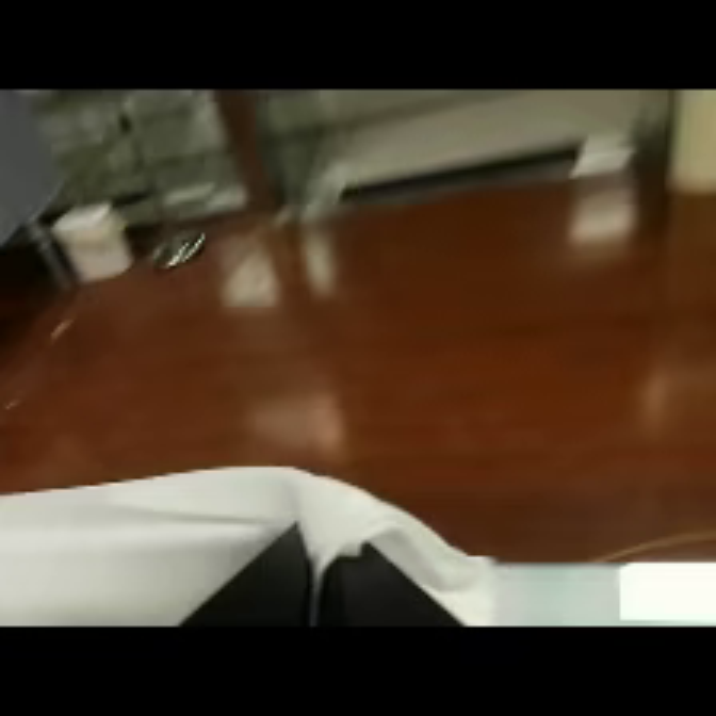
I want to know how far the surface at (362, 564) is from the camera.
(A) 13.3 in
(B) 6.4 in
(B)
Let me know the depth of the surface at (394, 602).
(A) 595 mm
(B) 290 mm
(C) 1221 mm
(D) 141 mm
(D)
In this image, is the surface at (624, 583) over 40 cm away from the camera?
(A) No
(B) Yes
(B)
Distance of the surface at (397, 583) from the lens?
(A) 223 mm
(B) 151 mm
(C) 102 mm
(B)
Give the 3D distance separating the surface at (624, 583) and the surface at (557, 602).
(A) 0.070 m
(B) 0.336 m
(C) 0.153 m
(A)
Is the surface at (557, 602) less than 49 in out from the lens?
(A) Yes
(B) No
(A)
